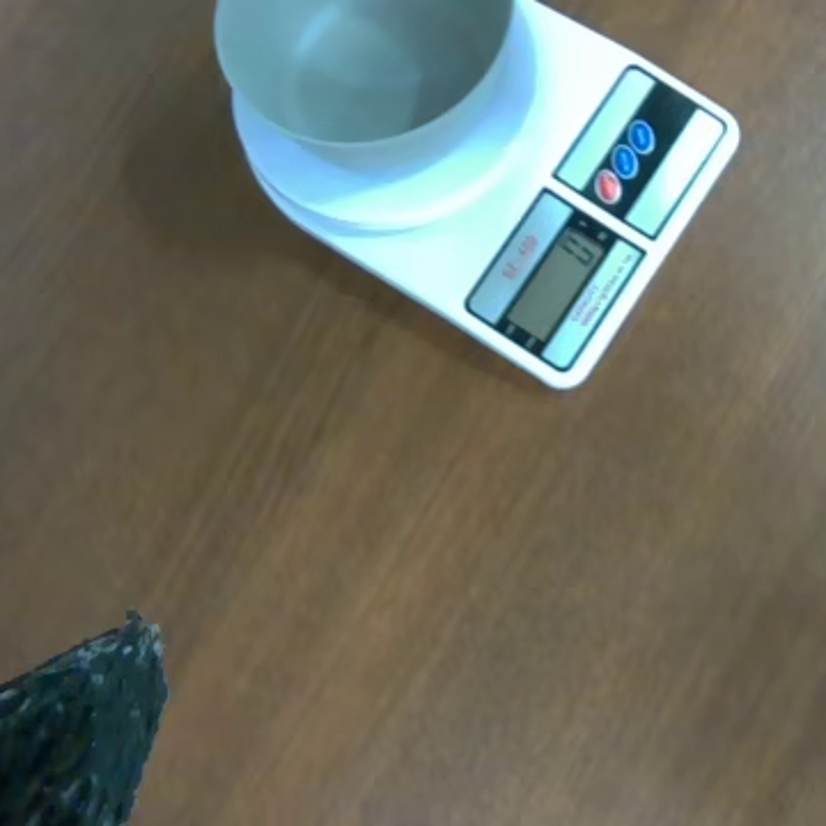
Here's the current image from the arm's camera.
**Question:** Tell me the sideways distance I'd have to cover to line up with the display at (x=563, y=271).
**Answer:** Right 1.9 cm

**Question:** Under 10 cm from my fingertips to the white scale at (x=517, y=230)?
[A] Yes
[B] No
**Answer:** [B]

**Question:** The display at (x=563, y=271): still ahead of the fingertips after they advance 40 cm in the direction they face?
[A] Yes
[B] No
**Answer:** [B]

